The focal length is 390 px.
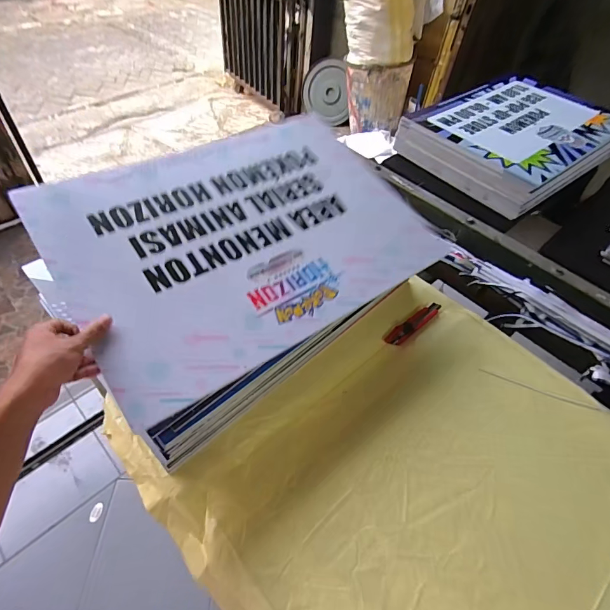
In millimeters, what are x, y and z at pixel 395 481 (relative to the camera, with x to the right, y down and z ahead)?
(133, 261, 575)

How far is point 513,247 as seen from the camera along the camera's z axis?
2.857 feet

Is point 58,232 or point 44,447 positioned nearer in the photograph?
point 58,232

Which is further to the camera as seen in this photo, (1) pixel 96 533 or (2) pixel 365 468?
(1) pixel 96 533

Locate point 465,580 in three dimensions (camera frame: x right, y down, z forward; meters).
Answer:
(0.206, 0.355, 0.500)

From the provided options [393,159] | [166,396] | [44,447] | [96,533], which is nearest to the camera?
[166,396]

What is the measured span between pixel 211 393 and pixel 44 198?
1.277 ft

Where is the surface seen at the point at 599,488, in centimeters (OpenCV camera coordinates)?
(43.6, 27.2, 58.4)

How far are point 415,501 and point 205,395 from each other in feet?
1.102

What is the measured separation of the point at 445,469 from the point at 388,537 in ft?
0.434

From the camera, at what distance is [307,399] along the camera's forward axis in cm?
64.9

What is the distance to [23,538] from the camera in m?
1.261

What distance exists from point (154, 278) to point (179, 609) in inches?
48.65

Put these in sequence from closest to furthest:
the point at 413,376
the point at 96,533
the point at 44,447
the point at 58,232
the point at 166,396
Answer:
the point at 166,396
the point at 58,232
the point at 413,376
the point at 96,533
the point at 44,447

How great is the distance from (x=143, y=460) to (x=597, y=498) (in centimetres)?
66.5

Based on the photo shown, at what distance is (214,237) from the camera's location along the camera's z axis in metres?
0.624

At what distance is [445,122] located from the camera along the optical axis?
110.5 cm

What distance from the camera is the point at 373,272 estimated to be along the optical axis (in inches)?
26.06

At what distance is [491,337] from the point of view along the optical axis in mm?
756

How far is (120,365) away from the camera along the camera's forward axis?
1.575ft

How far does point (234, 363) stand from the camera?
0.524 meters

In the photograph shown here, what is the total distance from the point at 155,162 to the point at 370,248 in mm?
399
